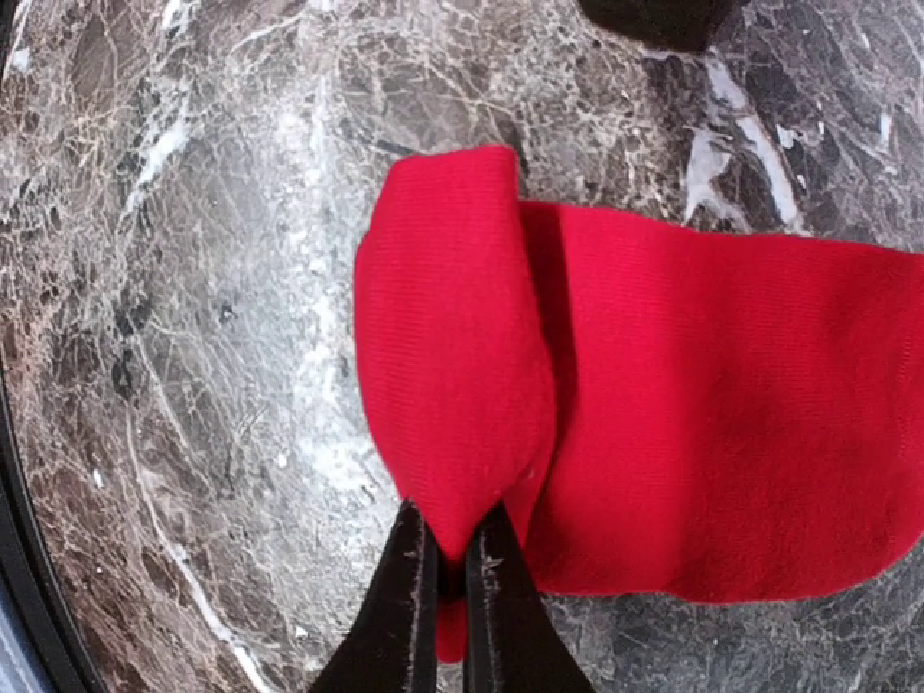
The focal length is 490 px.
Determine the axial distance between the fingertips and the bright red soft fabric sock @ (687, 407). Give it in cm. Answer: 1.6 cm.
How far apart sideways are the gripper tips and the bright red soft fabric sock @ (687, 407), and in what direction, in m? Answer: 0.045 m right to line up with the bright red soft fabric sock @ (687, 407).
